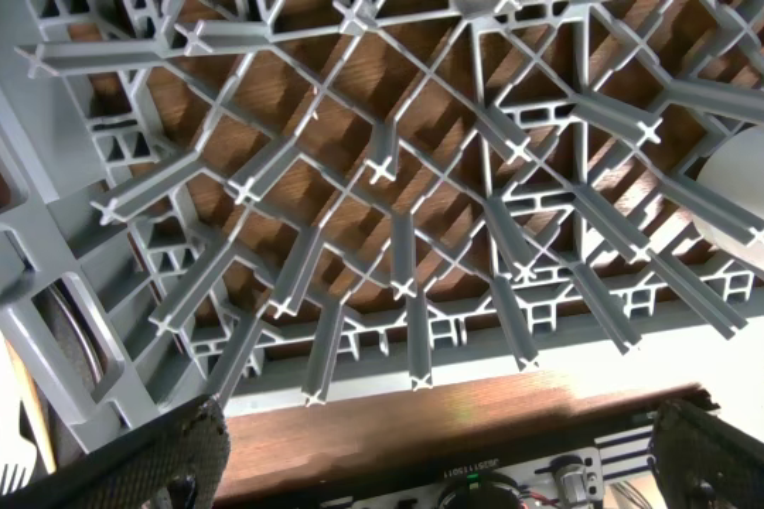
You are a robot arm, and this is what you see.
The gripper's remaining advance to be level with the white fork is 6.6 inches.
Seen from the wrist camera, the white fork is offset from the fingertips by 12.2 inches left.
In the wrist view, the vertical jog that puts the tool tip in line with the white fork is 7.7 inches down.
